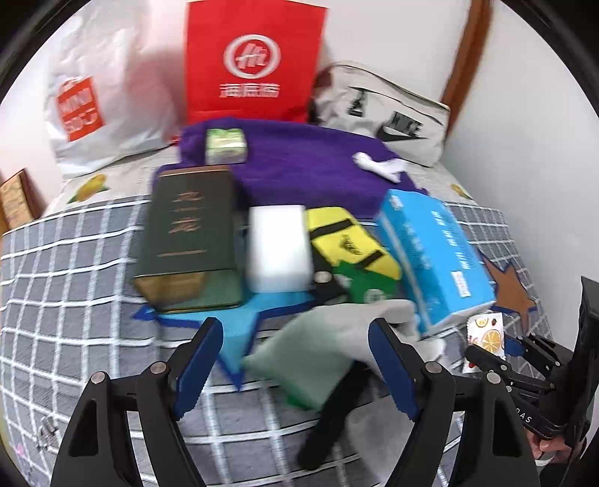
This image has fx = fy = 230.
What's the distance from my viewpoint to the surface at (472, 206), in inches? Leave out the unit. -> 14.1
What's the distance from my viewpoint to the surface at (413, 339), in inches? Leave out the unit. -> 6.4
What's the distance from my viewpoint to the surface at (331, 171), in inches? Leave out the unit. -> 13.1
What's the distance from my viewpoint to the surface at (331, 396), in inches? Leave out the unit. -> 5.8
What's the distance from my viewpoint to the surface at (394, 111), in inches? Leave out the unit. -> 14.2
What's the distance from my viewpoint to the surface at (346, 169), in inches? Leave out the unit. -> 13.6
